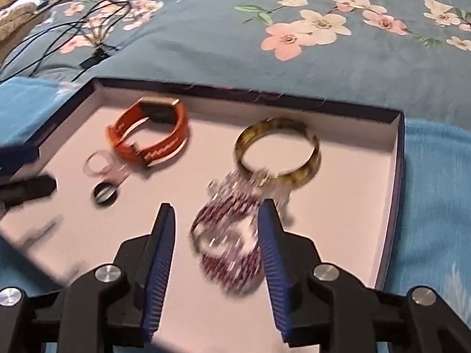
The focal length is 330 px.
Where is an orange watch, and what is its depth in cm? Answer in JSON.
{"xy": [169, 112], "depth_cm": 27.7}
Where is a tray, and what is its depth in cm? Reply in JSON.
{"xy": [345, 209], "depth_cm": 19.0}
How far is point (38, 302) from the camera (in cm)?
6.9
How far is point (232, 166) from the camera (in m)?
0.238
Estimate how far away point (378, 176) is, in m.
0.201
